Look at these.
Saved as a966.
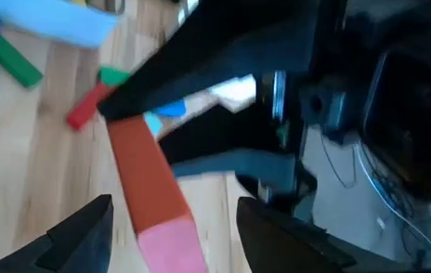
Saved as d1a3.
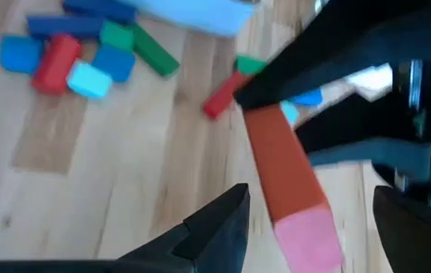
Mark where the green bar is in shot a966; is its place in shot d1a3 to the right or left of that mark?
Right
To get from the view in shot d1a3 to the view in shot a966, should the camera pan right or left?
Right
